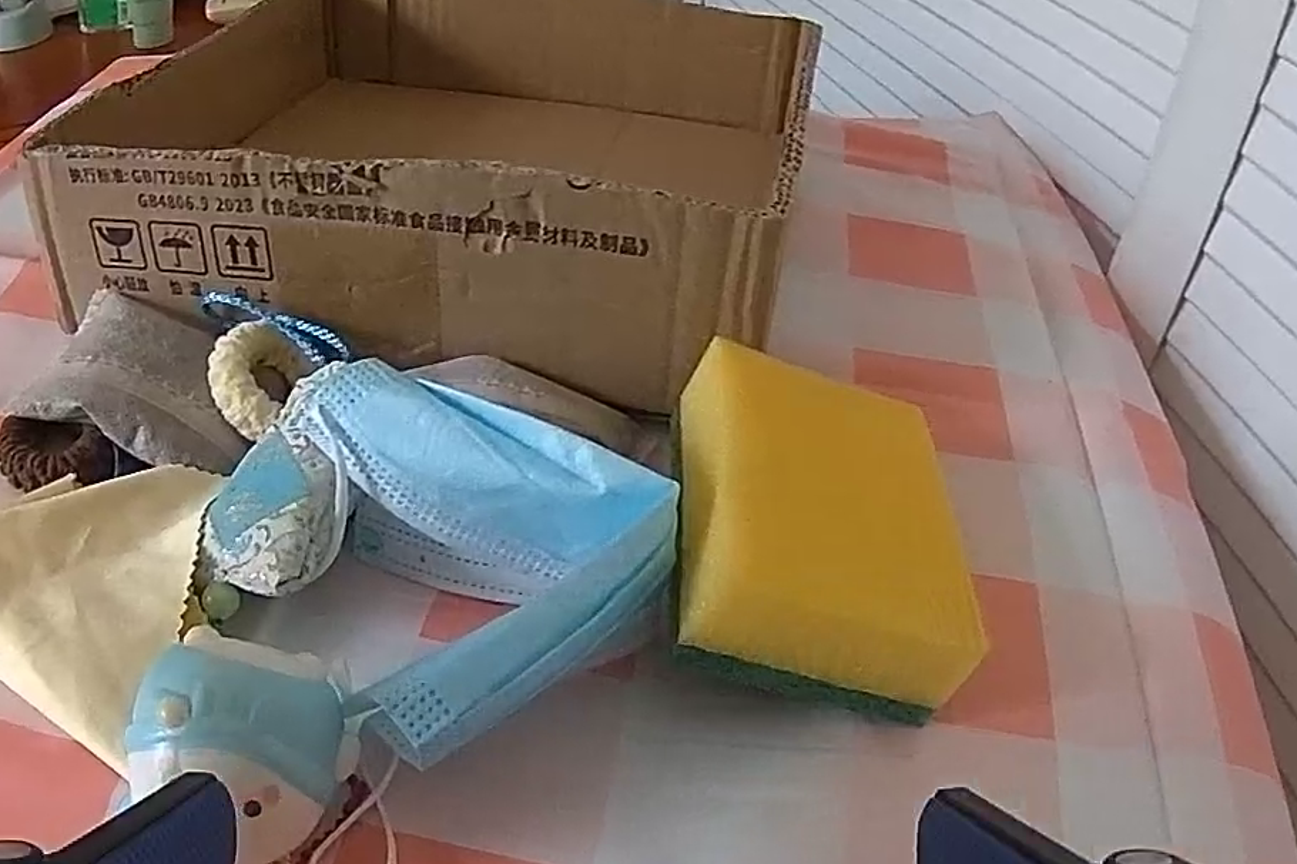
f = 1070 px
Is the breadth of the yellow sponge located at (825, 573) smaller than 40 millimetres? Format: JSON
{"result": false}

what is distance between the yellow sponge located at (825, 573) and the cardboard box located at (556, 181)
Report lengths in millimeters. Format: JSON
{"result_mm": 128}

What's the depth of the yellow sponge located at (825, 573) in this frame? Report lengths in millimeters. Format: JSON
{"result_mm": 229}

